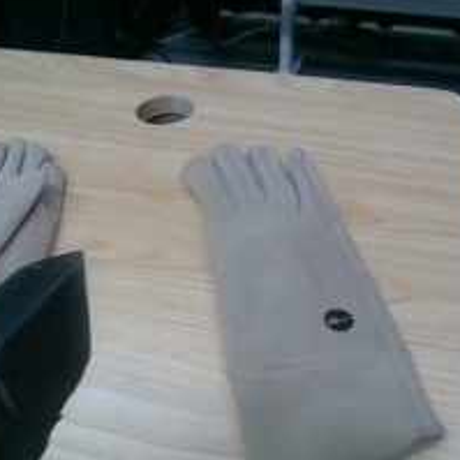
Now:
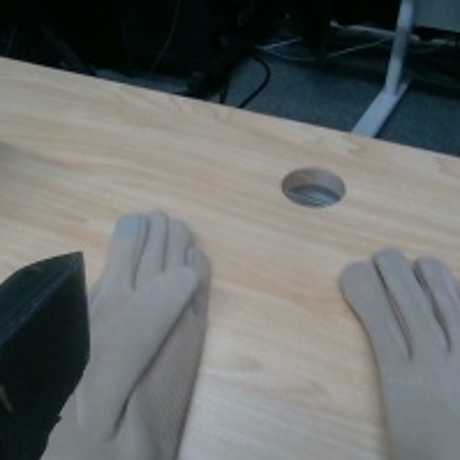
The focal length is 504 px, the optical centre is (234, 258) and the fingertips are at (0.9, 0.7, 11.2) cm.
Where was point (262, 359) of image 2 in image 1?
[110, 239]
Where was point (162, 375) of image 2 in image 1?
[14, 257]
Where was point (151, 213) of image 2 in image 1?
[9, 141]
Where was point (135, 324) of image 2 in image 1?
out of view
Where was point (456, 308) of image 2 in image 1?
[275, 174]
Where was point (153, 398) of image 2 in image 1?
[6, 274]
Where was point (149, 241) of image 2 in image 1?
[5, 162]
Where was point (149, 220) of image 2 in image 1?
[7, 146]
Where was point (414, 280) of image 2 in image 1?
[244, 161]
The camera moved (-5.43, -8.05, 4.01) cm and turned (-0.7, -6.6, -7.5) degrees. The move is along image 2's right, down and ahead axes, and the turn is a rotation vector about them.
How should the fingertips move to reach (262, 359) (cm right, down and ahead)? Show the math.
In image 1: (110, 239)
Lens distortion: small
With the camera's turn undone = (110, 239) rotated by (0.7, 6.6, 7.5) degrees = (174, 221)
Disparity in y = 221 − 359 = -138 px
Pixels from centre = 221 − 258 = -37 px
Depth = (focal length × move down − pixels from centre × move ahead) ÷ disparity = (504 × (-8.05) − (-37) × 4.01) ÷ (-138) = (-4057.2 − (-148.37)) ÷ (-138) = -3908.83 ÷ (-138) = 28.3 cm
Right of the camera = (x − centre x) × depth ÷ focal length = (262 − 234) × 28.3 ÷ 504 = 1.6 cm
Down from the camera = (y − centre y) × depth ÷ focal length = (359 − 258) × 28.3 ÷ 504 = 5.7 cm
From the fingertips = (right, down, depth) − fingertips = (1.6, 5.7, 28.3) − (0.9, 0.7, 11.2) = (0.7, 5.0, 17.1) cm
Would closing now pinch that exact spot? no
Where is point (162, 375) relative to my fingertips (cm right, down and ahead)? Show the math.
In image 1: (14, 257)
Lens distortion: small
With the camera's turn undone = (14, 257) rotated by (0.7, 6.6, 7.5) degrees = (82, 227)
Disparity in y = 227 − 375 = -148 px
Pixels from centre = 227 − 258 = -31 px
Depth = (focal length × move down − pixels from centre × move ahead) ÷ disparity = (504 × (-8.05) − (-31) × 4.01) ÷ (-148) = (-4057.2 − (-124.31)) ÷ (-148) = -3932.89 ÷ (-148) = 26.6 cm
Right of the camera = (x − centre x) × depth ÷ focal length = (162 − 234) × 26.6 ÷ 504 = -3.8 cm
Down from the camera = (y − centre y) × depth ÷ focal length = (375 − 258) × 26.6 ÷ 504 = 6.2 cm
From the fingertips = (right, down, depth) − fingertips = (-3.8, 6.2, 26.6) − (0.9, 0.7, 11.2) = (-4.7, 5.5, 15.4) cm
Would closing now pinch that exact spot? no
